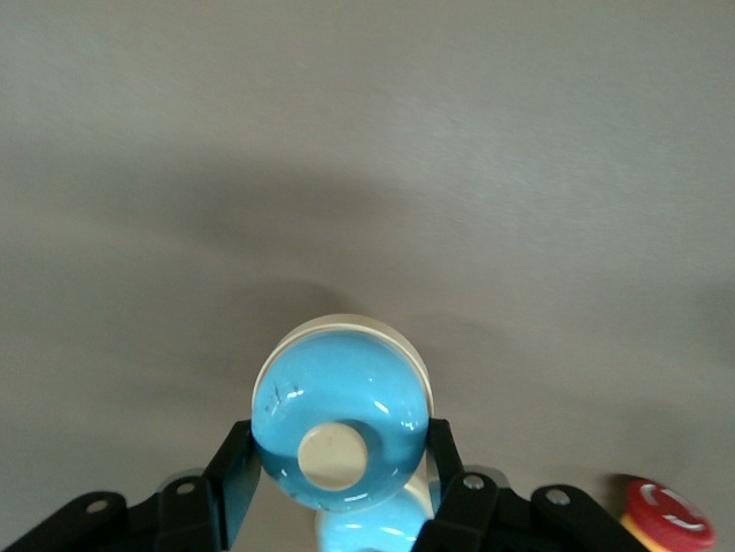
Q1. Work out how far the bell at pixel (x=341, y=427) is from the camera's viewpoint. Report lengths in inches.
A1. 4.9

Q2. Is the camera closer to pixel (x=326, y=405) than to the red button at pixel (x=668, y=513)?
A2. yes

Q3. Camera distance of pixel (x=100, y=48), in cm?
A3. 20.5

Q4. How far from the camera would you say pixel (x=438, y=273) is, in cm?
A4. 21.9

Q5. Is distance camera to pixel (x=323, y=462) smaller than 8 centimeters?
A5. no

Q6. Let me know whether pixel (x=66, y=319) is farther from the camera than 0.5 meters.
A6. no

